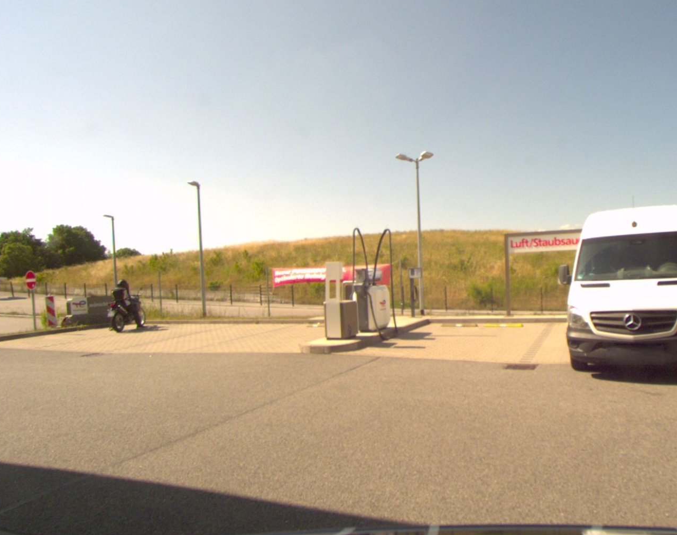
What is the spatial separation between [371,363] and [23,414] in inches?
200

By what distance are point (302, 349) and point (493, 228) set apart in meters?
62.8

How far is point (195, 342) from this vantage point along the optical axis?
14101 millimetres

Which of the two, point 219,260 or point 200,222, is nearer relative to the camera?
point 200,222

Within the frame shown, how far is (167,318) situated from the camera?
2188cm

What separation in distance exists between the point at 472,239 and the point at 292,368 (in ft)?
141

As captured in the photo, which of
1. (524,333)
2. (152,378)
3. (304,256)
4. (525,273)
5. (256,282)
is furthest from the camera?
(304,256)

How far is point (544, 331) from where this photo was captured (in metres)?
11.1

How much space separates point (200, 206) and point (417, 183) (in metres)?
8.68

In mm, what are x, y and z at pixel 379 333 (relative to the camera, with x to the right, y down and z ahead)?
(1058, 1581, 11546)

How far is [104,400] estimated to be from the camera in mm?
7824

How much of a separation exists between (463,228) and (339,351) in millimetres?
63159

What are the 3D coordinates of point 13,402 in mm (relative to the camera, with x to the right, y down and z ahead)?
(-4772, 2055, 8397)

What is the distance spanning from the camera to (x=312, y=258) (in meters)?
48.4

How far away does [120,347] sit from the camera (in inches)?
569

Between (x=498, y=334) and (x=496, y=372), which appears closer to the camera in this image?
(x=496, y=372)

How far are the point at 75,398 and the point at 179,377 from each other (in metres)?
1.52

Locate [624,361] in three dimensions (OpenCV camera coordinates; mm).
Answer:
(3697, 1213, 5573)

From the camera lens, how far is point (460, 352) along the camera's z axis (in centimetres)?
929

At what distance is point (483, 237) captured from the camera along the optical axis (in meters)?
50.6

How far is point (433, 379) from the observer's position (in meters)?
7.31

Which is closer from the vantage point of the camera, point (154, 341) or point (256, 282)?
point (154, 341)

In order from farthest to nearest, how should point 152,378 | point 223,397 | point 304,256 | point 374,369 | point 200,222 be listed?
1. point 304,256
2. point 200,222
3. point 152,378
4. point 374,369
5. point 223,397
